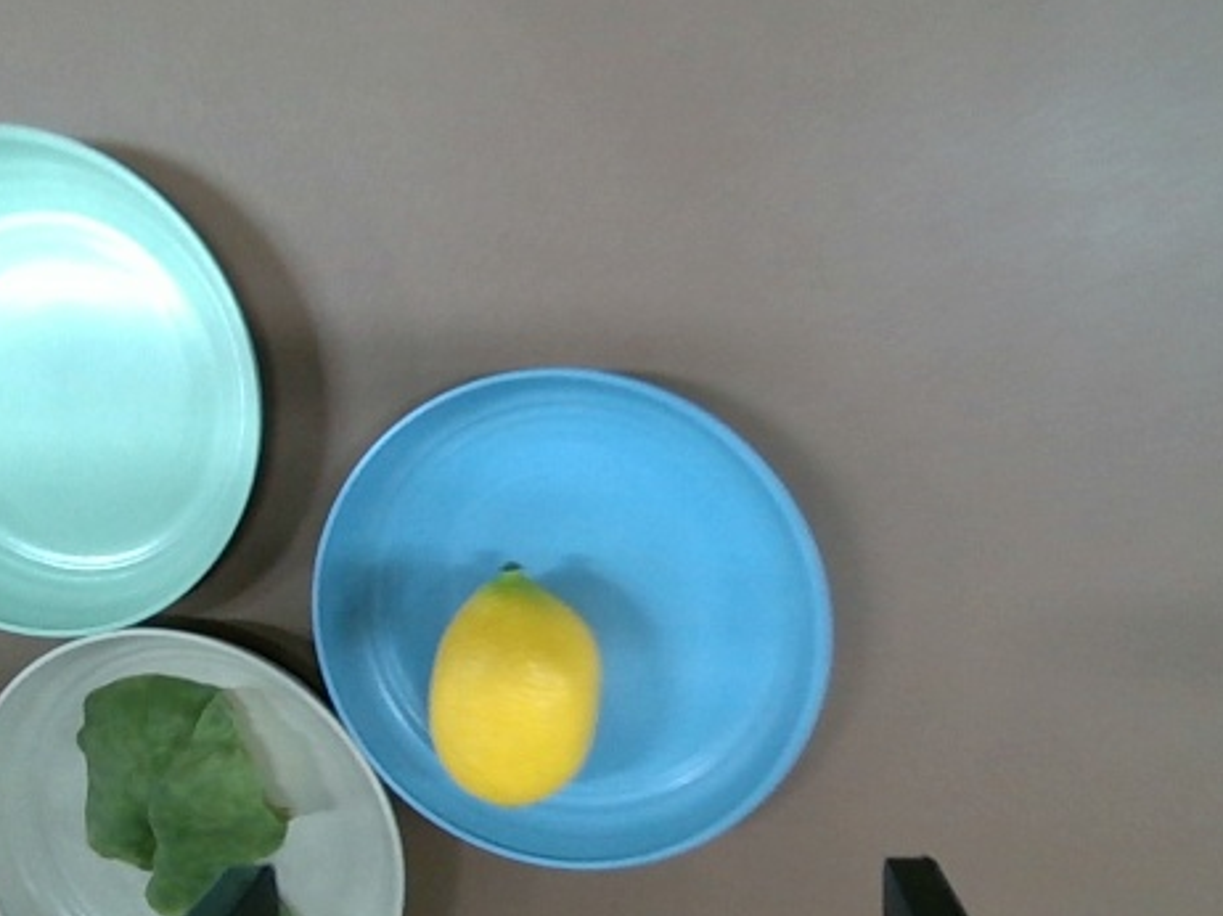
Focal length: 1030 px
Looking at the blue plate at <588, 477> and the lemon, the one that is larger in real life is the blue plate.
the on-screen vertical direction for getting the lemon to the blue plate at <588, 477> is up
